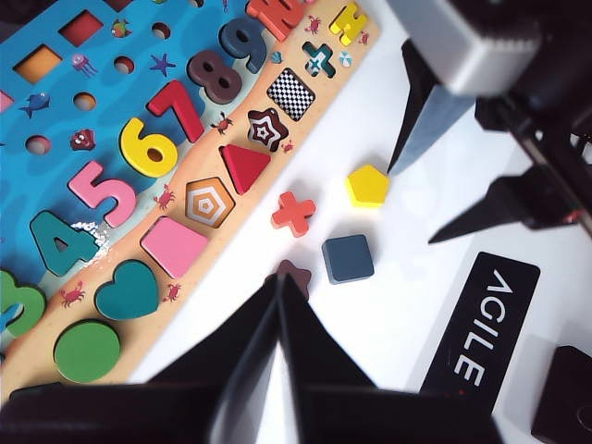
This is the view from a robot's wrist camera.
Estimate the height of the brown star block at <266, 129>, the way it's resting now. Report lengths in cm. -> The brown star block at <266, 129> rises 2 centimetres from the work surface.
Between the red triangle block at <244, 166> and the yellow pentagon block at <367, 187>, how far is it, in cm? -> The distance from the yellow pentagon block at <367, 187> to the red triangle block at <244, 166> is 11 centimetres.
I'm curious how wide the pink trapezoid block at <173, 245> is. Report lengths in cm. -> The pink trapezoid block at <173, 245> is roughly 4 centimetres across.
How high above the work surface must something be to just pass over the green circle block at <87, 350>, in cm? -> The top of the green circle block at <87, 350> is 2 centimetres above the work surface.
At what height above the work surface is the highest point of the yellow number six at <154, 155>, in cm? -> The top of the yellow number six at <154, 155> is 4 centimetres above the work surface.
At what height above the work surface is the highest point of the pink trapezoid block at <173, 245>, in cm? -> Measured up from the work surface, the highest point of the pink trapezoid block at <173, 245> is at 2 centimetres.
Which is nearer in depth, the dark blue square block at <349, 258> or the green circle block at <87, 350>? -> Checking the dark blue square block at <349, 258> against the green circle block at <87, 350>, the one with less depth is the green circle block.
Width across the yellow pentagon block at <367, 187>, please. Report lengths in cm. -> The yellow pentagon block at <367, 187> is approximately 4 centimetres in width.
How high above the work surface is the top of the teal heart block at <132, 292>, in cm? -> Measured up from the work surface, the highest point of the teal heart block at <132, 292> is at 2 centimetres.
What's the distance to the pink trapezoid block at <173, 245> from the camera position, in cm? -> The depth of the pink trapezoid block at <173, 245> is 30 centimetres.
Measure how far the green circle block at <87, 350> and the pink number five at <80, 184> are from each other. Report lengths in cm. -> The distance of the green circle block at <87, 350> from the pink number five at <80, 184> is about 10 centimetres.
